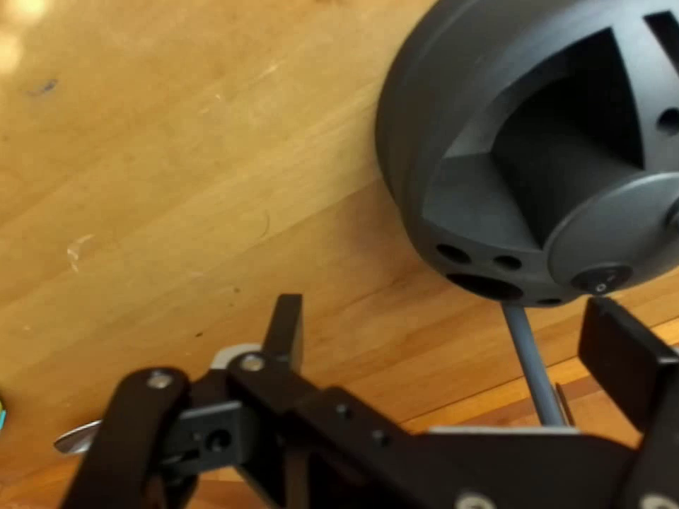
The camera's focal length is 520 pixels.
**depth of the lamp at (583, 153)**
Its depth is about 19.8 cm.

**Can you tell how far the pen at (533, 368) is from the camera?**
Approximately 24.9 cm.

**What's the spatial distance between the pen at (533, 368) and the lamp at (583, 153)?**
Roughly 10.7 cm in a straight line.

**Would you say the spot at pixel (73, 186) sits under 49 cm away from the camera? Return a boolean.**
True

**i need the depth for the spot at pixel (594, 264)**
Roughly 20.6 cm from the viewpoint.

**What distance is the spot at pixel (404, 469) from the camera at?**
7.5 cm or so.

